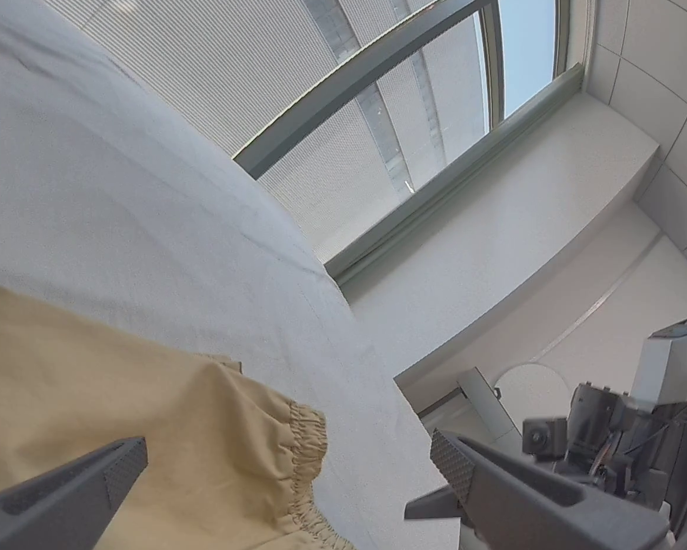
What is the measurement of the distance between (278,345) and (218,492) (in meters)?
0.263

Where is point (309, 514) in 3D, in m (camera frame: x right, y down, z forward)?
(-0.019, 0.180, 0.191)

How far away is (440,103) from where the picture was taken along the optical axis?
5.584 ft

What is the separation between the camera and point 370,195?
1.945m

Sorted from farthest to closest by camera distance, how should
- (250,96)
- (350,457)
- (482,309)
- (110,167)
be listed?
1. (482,309)
2. (250,96)
3. (350,457)
4. (110,167)

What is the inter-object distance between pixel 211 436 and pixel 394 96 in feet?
5.625

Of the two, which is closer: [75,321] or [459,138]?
[75,321]

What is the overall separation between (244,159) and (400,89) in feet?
2.926

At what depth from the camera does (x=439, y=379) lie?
95.43 inches

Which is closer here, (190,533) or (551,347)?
(190,533)

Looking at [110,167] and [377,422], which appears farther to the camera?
[377,422]

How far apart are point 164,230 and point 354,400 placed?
1.386ft

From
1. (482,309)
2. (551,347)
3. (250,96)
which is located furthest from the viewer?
(551,347)

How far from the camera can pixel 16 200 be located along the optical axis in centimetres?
14.3

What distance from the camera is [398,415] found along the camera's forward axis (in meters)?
0.737

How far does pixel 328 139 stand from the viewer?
147.0 centimetres

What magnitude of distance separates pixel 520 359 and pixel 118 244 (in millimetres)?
2767

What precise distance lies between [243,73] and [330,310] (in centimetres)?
101.7

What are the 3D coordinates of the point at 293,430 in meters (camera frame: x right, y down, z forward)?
(-0.034, 0.115, 0.208)

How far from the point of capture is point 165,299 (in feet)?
0.820

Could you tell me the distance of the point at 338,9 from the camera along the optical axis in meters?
1.064

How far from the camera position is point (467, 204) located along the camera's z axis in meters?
2.061

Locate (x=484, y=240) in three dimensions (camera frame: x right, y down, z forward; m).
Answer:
(0.942, -0.226, 1.982)
